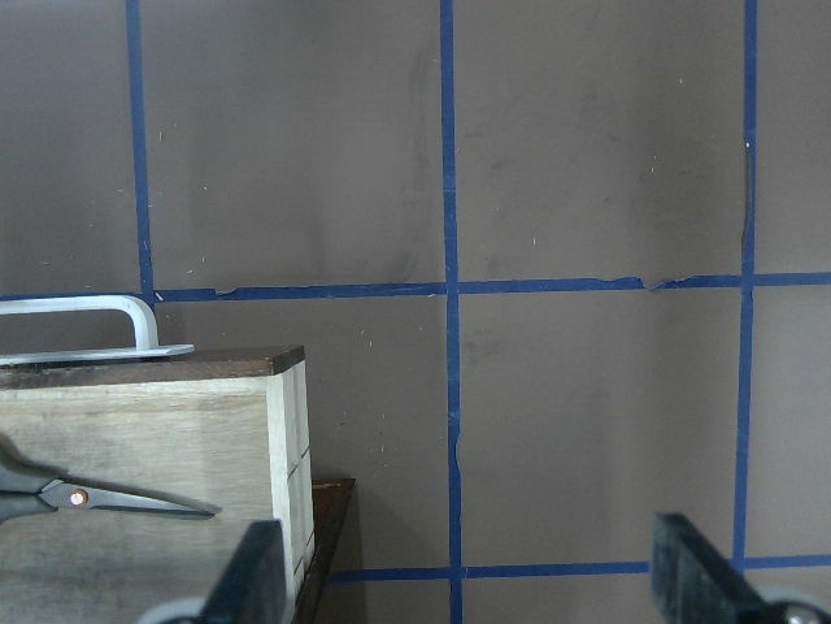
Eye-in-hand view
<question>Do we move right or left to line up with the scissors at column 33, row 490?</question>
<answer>left</answer>
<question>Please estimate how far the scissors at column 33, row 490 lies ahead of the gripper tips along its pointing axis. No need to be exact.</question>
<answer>7 in</answer>
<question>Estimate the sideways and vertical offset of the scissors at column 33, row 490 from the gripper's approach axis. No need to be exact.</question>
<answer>left: 10 in and down: 3 in</answer>
